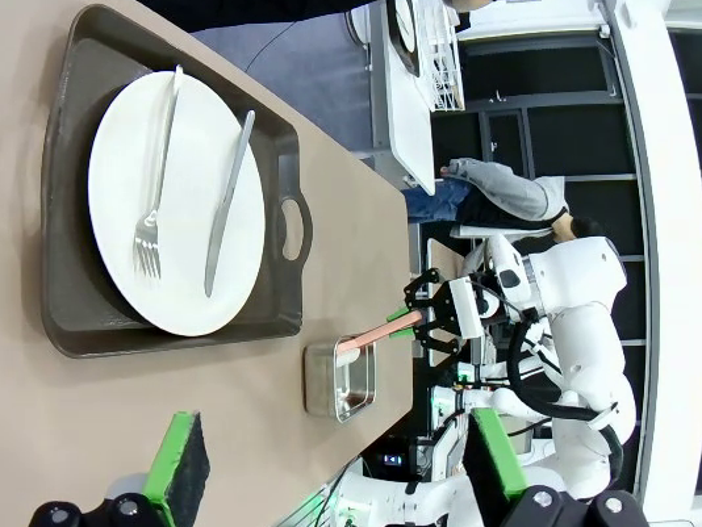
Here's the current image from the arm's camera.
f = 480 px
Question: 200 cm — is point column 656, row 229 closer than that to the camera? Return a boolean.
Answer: false

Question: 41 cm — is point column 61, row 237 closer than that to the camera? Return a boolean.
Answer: true

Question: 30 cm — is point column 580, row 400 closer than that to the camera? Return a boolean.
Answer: false

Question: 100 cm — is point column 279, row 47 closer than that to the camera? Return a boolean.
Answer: false

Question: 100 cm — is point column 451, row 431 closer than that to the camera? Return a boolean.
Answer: false

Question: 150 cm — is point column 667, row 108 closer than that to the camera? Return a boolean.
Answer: false

